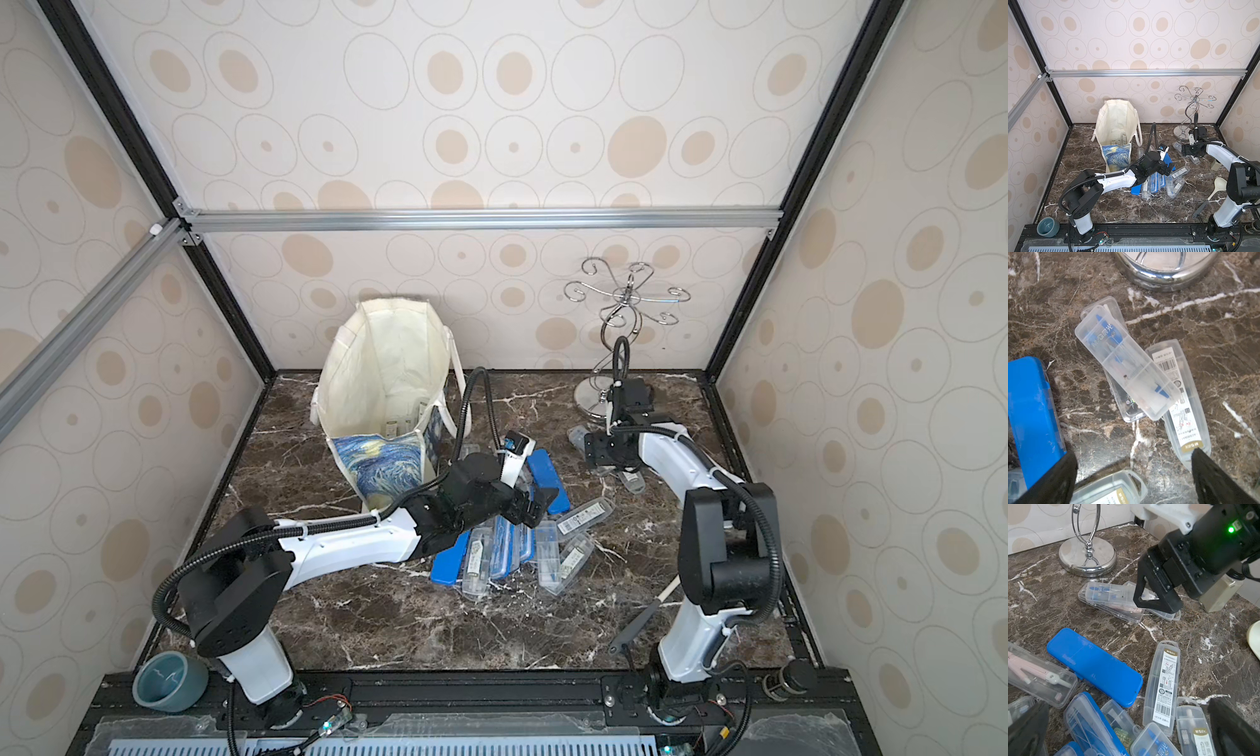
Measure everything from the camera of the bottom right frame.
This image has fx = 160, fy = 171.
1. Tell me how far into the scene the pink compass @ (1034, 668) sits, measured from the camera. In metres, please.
Approximately 0.233 metres.
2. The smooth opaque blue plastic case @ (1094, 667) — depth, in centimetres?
24.3 centimetres, roughly.
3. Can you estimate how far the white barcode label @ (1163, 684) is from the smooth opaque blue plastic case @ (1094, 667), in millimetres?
I'd say 108 millimetres.
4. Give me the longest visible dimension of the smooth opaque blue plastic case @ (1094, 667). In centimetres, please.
I'd guess 15.7 centimetres.
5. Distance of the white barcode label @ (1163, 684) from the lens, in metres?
The depth is 0.243 metres.
